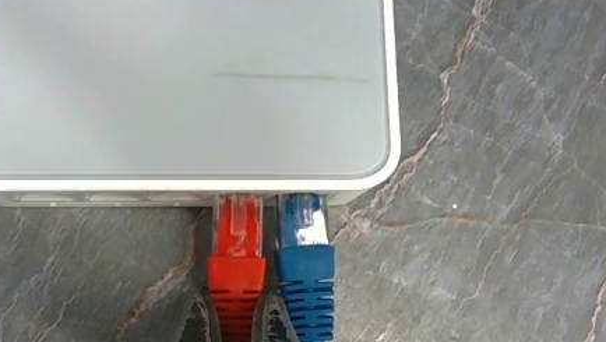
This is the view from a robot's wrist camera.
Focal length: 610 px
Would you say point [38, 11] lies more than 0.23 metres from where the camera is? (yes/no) No.
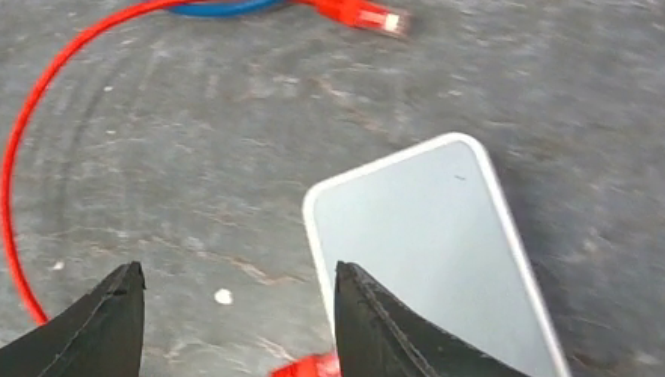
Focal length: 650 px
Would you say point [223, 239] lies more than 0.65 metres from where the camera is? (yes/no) No.
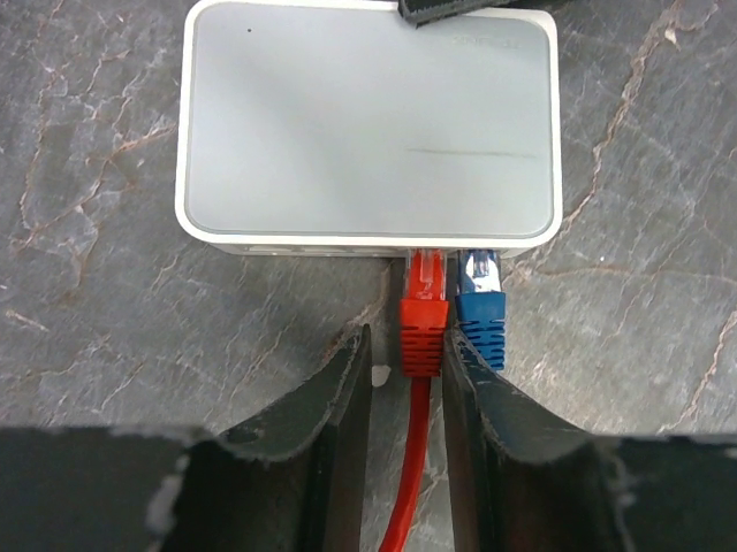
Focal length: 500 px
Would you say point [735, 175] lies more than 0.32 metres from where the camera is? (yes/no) No.
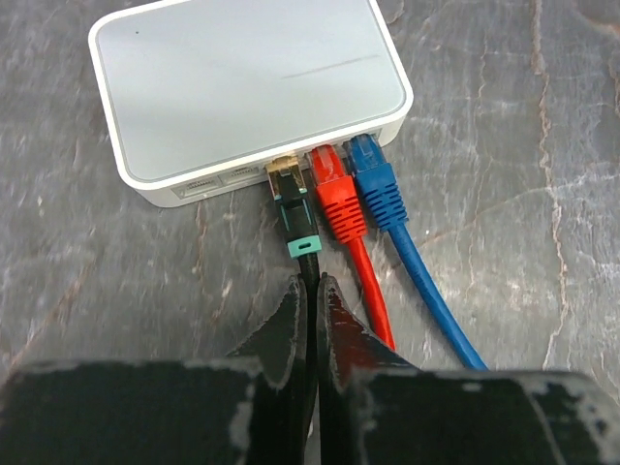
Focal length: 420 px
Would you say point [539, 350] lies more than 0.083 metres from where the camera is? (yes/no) Yes.
